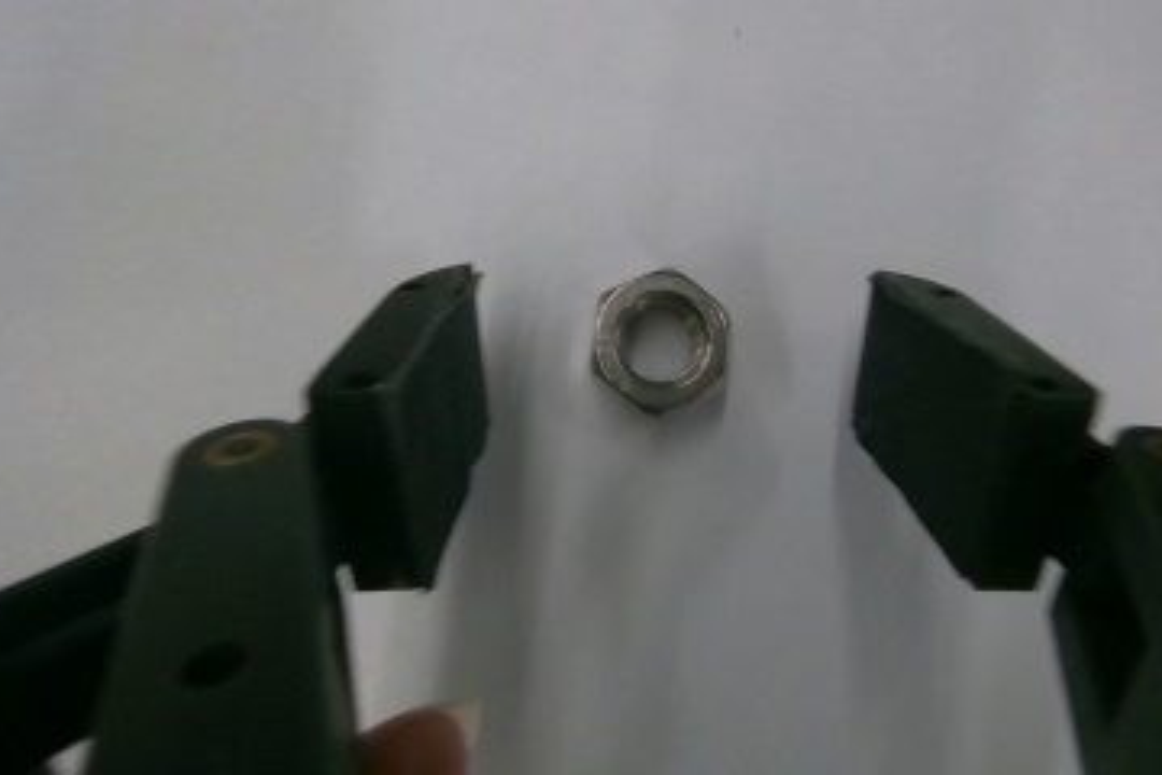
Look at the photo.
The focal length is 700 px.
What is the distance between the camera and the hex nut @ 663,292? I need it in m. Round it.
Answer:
Approximately 0.11 m.
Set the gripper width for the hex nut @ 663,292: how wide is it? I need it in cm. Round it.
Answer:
Approximately 2 cm.
